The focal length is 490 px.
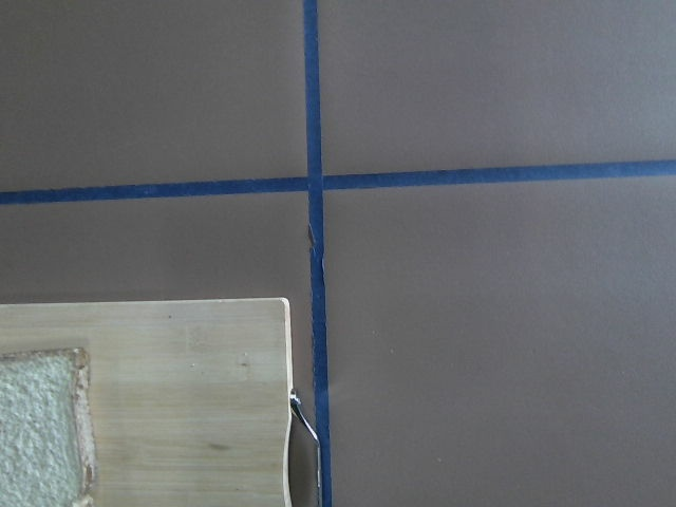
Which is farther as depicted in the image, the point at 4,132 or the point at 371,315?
the point at 4,132

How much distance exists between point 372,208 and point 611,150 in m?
0.17

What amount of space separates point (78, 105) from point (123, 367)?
196 millimetres

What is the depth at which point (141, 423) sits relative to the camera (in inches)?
13.29

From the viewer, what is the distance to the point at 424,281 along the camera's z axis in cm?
33.9

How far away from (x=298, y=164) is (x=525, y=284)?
7.03 inches

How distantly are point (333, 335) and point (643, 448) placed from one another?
8.72 inches

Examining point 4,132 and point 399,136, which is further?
point 4,132

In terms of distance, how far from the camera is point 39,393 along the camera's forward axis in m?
0.34

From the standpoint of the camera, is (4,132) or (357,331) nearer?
(357,331)

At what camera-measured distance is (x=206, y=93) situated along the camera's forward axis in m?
0.35

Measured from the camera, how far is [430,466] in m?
0.34

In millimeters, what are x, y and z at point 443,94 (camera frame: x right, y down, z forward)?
(72, -110, 340)

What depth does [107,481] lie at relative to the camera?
1.111 ft

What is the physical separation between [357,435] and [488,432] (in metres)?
0.09

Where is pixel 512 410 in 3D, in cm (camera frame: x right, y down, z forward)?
(11.8, 10.8, 33.3)

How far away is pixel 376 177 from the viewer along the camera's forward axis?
343 millimetres

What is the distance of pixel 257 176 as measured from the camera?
350mm

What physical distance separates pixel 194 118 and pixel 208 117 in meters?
0.01

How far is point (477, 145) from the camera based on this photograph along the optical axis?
33.8 cm

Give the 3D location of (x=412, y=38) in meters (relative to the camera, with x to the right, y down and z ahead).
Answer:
(0.051, -0.150, 0.343)
